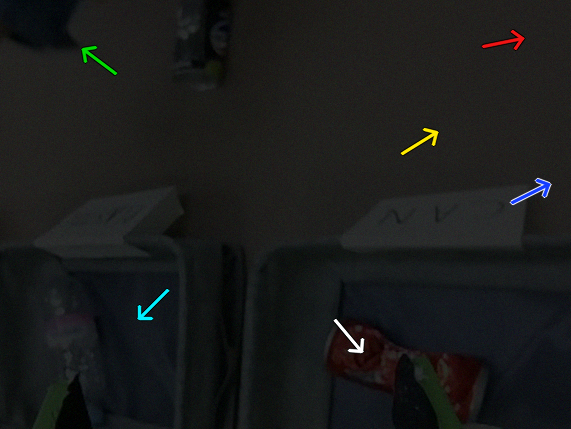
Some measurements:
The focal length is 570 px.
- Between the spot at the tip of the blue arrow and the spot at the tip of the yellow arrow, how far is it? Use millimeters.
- 109 millimeters
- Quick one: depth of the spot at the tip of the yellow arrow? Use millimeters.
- 493 millimeters
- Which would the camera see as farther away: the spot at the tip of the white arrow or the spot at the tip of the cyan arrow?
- The spot at the tip of the cyan arrow
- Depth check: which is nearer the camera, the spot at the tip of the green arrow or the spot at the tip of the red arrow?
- The spot at the tip of the red arrow
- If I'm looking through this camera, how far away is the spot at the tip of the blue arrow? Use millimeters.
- 441 millimeters
